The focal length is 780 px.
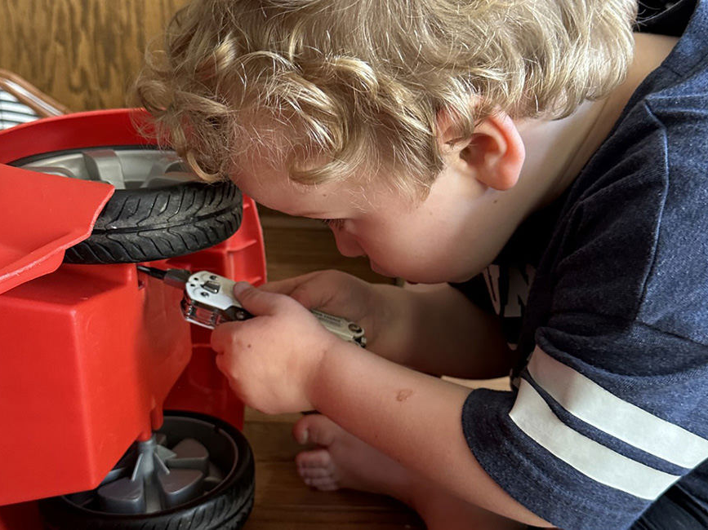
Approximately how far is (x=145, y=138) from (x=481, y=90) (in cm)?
34

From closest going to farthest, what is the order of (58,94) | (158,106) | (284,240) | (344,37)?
(344,37) → (158,106) → (58,94) → (284,240)

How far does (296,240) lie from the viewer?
1.63 metres

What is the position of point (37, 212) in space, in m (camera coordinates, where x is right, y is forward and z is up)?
(-0.23, 0.57, 0.04)

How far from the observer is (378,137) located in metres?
0.59

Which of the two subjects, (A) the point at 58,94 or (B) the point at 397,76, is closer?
(B) the point at 397,76

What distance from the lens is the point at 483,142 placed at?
617 millimetres

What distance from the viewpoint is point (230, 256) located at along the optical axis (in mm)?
839

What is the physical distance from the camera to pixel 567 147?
26.9 inches

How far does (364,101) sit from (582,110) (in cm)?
22

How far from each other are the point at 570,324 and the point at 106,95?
0.89 metres

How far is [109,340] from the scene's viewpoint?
60 centimetres

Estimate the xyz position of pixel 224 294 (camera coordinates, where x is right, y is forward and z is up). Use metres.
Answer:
(-0.12, 0.70, -0.03)

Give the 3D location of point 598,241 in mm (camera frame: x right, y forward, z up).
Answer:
(181, 580, 17)

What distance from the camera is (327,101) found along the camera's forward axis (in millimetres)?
560

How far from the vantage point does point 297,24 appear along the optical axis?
1.77 feet

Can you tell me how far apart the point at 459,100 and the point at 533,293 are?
234 mm

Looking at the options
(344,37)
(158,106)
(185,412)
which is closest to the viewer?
(344,37)

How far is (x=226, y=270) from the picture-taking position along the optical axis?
2.74 feet

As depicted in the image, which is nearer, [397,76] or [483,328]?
[397,76]

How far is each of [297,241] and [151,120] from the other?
925 mm

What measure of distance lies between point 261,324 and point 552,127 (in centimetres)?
30

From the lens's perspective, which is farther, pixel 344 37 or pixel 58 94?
pixel 58 94
